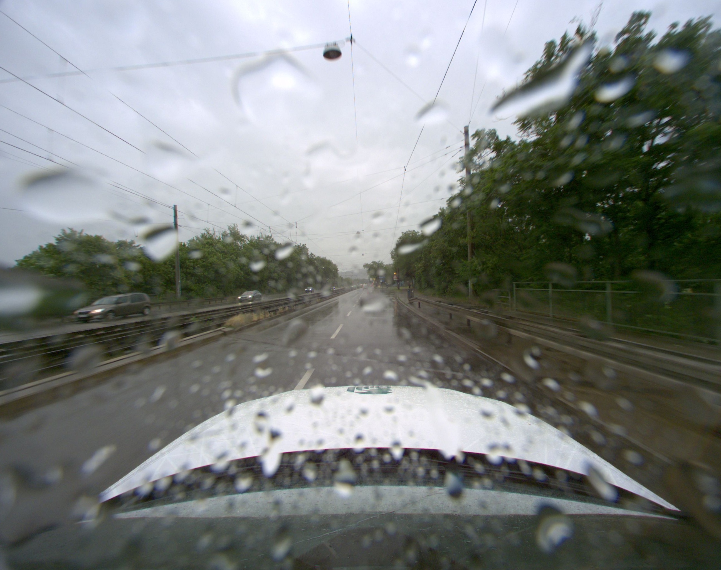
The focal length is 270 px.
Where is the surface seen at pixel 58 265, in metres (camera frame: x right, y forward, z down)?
(-27.74, 24.35, -1.60)

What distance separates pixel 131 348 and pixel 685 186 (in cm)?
1663

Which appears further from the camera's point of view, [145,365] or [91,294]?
[91,294]

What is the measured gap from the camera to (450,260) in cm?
2343

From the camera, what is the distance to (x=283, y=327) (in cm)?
1011

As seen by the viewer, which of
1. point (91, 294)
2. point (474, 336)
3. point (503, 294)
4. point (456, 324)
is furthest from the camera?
point (91, 294)

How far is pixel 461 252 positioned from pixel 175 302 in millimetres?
27155

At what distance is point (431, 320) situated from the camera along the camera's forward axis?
35.4 ft

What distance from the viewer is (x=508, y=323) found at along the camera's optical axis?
5.78m

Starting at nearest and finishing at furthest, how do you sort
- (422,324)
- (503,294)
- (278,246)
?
(422,324) < (503,294) < (278,246)

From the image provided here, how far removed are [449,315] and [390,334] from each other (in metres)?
3.96

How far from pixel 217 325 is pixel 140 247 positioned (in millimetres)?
37301

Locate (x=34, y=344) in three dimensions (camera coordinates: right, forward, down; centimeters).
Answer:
(-1029, 837, 188)

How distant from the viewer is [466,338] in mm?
7088

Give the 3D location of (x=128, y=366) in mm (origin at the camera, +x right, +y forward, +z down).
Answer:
(-4564, 5193, 1572)

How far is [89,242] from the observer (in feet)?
88.4

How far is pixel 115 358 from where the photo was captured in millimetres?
5541

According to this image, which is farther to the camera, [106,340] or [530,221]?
[530,221]

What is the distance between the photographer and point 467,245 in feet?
65.1

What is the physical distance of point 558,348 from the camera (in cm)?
415

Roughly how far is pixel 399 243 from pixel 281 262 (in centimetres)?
3483

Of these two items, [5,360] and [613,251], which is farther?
[613,251]

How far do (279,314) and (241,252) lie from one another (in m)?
49.4
